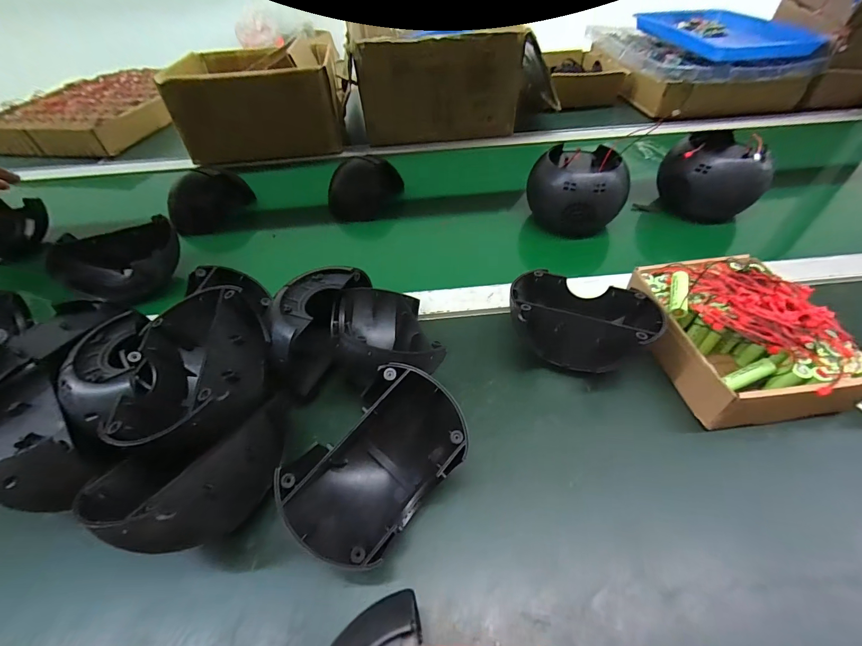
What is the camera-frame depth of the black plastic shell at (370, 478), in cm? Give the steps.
Opposite edges: (448, 392), (299, 543)
True size across the view ~ 15.8 cm
Apparent size = sqrt((448 - 299)**2 + (543 - 392)**2) = 212 px
Focal length ~ 380 px
Distance from the camera = focal length * true size / apparent size = 380 * 15.8 / 212 = 28.3 cm
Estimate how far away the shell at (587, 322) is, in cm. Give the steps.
Opposite edges: (509, 300), (662, 334)
True size across the view ~ 15.1 cm
Apparent size = sqrt((662 - 509)**2 + (334 - 300)**2) = 157 px
Distance from the camera = focal length * true size / apparent size = 380 * 15.1 / 157 = 36.5 cm
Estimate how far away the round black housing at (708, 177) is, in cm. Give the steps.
Opposite edges: (656, 177), (773, 177)
True size across the view ~ 16.8 cm
Apparent size = 773 - 656 = 117 px
Distance from the camera = focal length * true size / apparent size = 380 * 16.8 / 117 = 54.6 cm
